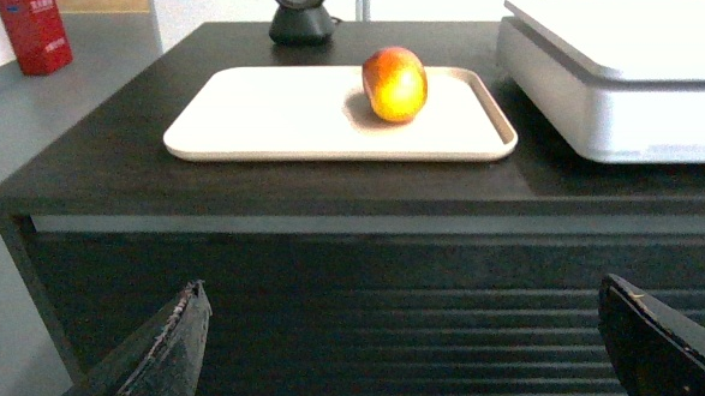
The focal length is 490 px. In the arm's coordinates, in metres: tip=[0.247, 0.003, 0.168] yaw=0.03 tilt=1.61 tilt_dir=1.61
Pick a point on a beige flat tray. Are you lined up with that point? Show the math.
Beige flat tray: pixel (275, 119)
Going straight down, the gripper lands: below the picture
Gap right in the picture ~ -0.089 m
Gap up in the picture ~ 0.377 m
Picture right, in the arm's axes = (cos(yaw), sin(yaw)) = (cos(0.03), sin(0.03)) = (1.000, 0.030)
Picture up, in the arm's axes = (-sin(yaw), cos(yaw)) = (-0.030, 1.000)
Move = gap right * picture right + gap up * picture up = -0.089 * (1.000, 0.030) + 0.377 * (-0.030, 1.000) = (-0.100, 0.374) m
New position = tip + move = (0.247, 0.003) + (-0.100, 0.374) = (0.147, 0.377) m
Distance to move = sqrt((-0.100)**2 + 0.374**2) = 0.387 m
Lined up (within 0.02 m)? 0.387 >= 0.02, so no
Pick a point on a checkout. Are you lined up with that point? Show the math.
Checkout: pixel (323, 191)
Going straight down, the gripper lands: below the picture
Gap right in the picture ~ -0.033 m
Gap up in the picture ~ 0.242 m
Picture right, in the arm's axes = (cos(yaw), sin(yaw)) = (cos(0.03), sin(0.03)) = (1.000, 0.030)
Picture up, in the arm's axes = (-sin(yaw), cos(yaw)) = (-0.030, 1.000)
Move = gap right * picture right + gap up * picture up = -0.033 * (1.000, 0.030) + 0.242 * (-0.030, 1.000) = (-0.040, 0.241) m
New position = tip + move = (0.247, 0.003) + (-0.040, 0.241) = (0.207, 0.244) m
Distance to move = sqrt((-0.040)**2 + 0.241**2) = 0.244 m
Lined up (within 0.02 m)? 0.244 >= 0.02, so no
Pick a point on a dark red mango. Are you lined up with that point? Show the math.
Dark red mango: pixel (394, 85)
Going straight down, the gripper lands: below the picture
Gap right in the picture ~ 0.026 m
Gap up in the picture ~ 0.353 m
Picture right, in the arm's axes = (cos(yaw), sin(yaw)) = (cos(0.03), sin(0.03)) = (1.000, 0.030)
Picture up, in the arm's axes = (-sin(yaw), cos(yaw)) = (-0.030, 1.000)
Move = gap right * picture right + gap up * picture up = 0.026 * (1.000, 0.030) + 0.353 * (-0.030, 1.000) = (0.015, 0.354) m
New position = tip + move = (0.247, 0.003) + (0.015, 0.354) = (0.262, 0.357) m
Distance to move = sqrt(0.015**2 + 0.354**2) = 0.354 m
Lined up (within 0.02 m)? 0.354 >= 0.02, so no
